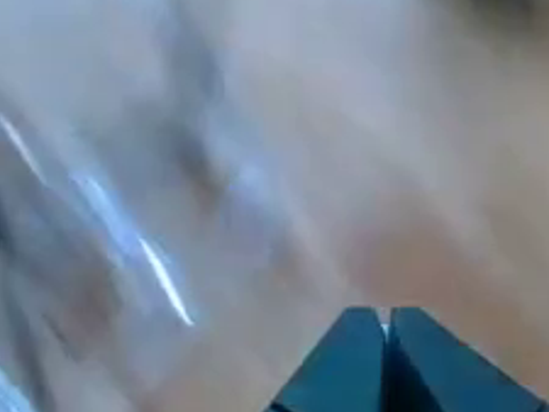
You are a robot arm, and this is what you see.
Estimate depth: the spot at pixel (1, 371). (in inches)
Around 11.3 in.
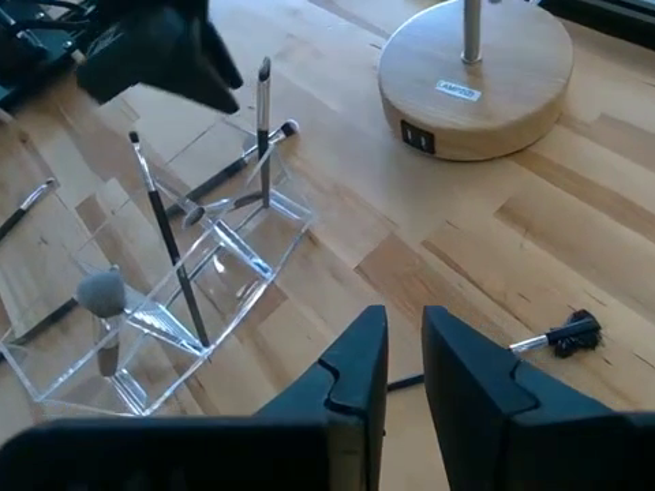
Estimate depth: the spot at pixel (636, 362). (in inches)
Around 8.6 in.
